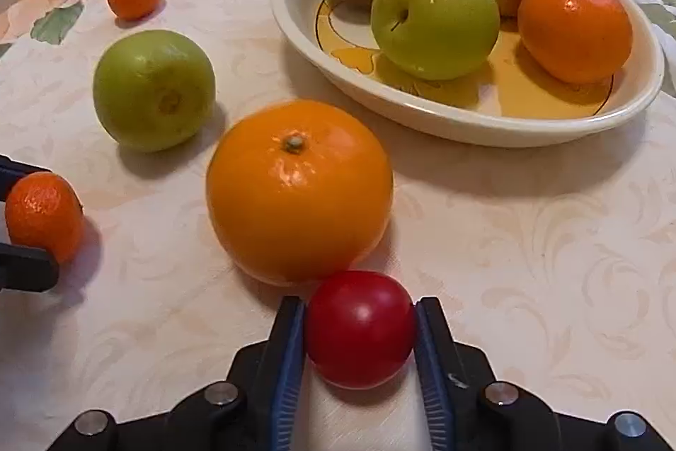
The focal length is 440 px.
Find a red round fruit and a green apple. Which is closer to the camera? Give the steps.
Red round fruit: pixel (362, 314), depth ≈ 10.8 cm
Green apple: pixel (436, 20), depth ≈ 15.3 cm
Comparison: 10.8 < 15.3
Closer: red round fruit
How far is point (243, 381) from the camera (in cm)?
8.5
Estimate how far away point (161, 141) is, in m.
0.161
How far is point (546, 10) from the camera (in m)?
0.173
